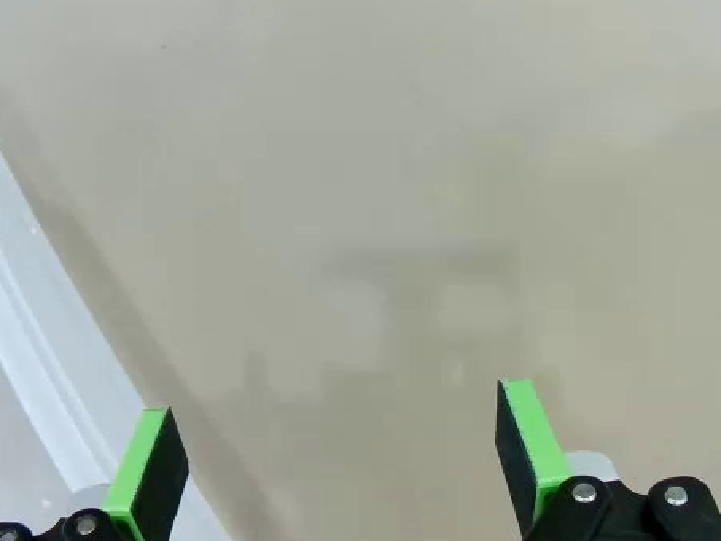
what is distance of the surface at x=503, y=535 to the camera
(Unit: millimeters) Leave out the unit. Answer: 237
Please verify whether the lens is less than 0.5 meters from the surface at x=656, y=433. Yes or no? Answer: Yes.
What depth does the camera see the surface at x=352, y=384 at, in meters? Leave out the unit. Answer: 0.248
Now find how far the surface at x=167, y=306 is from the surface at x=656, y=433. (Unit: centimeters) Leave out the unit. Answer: 23.4
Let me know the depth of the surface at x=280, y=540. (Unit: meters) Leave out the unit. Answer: 0.246
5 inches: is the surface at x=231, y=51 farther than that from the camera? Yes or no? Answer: Yes.
